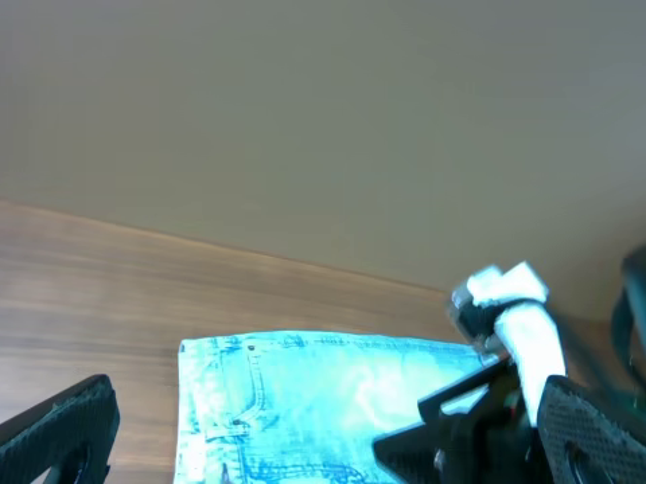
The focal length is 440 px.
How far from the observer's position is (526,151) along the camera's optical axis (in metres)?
0.664

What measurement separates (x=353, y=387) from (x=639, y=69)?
0.595 metres

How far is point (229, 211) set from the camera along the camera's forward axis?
71.0cm

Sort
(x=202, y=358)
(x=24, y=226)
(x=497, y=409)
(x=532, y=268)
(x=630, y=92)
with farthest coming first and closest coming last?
(x=532, y=268) > (x=24, y=226) > (x=630, y=92) > (x=202, y=358) > (x=497, y=409)

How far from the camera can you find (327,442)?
1.723 feet

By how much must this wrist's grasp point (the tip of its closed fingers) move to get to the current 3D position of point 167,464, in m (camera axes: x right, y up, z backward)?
(-0.167, -0.204, -0.370)

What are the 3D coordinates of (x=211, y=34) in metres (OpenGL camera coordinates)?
(-0.136, 0.256, -0.538)

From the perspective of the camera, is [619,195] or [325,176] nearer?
[325,176]

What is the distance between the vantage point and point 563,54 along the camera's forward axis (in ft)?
1.871

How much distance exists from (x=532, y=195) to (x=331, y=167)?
34.2 centimetres

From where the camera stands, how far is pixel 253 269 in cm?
73.7

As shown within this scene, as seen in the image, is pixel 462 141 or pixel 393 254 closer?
pixel 462 141

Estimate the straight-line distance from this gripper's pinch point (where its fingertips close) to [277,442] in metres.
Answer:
0.460

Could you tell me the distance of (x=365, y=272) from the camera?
0.815 meters

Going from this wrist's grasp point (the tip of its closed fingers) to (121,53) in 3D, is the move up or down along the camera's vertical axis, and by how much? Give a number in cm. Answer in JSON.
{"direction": "up", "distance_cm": 26.9}

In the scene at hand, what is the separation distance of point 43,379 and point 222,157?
1.182 feet

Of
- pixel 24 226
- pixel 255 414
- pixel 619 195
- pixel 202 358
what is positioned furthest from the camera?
pixel 619 195

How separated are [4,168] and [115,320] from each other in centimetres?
29.1

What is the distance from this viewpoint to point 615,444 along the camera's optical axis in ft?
0.228

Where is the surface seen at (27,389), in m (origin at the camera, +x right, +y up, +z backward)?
(-0.323, -0.161, -0.480)

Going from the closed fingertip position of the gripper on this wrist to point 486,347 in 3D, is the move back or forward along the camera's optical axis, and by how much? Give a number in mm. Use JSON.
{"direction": "forward", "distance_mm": 130}

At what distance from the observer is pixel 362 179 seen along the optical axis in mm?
684

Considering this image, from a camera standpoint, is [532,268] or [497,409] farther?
[532,268]

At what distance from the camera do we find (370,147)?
648 mm

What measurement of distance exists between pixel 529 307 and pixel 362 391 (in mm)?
430

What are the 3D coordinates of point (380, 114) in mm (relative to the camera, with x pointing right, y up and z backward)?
(81, 180, -615)

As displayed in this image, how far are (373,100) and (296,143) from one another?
125 mm
